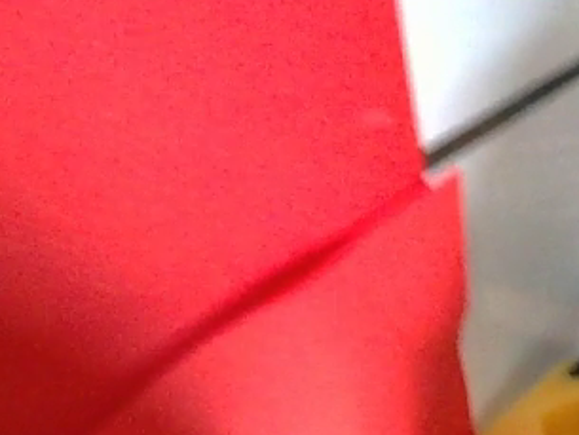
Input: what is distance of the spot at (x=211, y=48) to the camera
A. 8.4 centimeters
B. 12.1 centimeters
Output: A. 8.4 centimeters
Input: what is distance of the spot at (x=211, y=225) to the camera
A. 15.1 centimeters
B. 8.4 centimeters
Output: B. 8.4 centimeters
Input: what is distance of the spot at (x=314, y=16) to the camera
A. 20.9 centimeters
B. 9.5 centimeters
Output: B. 9.5 centimeters
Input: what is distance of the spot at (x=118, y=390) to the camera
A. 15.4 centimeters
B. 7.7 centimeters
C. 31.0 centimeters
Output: B. 7.7 centimeters
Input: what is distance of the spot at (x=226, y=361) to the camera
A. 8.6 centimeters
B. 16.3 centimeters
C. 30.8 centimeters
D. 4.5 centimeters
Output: A. 8.6 centimeters
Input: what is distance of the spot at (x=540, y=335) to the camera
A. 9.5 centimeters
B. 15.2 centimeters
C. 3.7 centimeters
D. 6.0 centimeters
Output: B. 15.2 centimeters
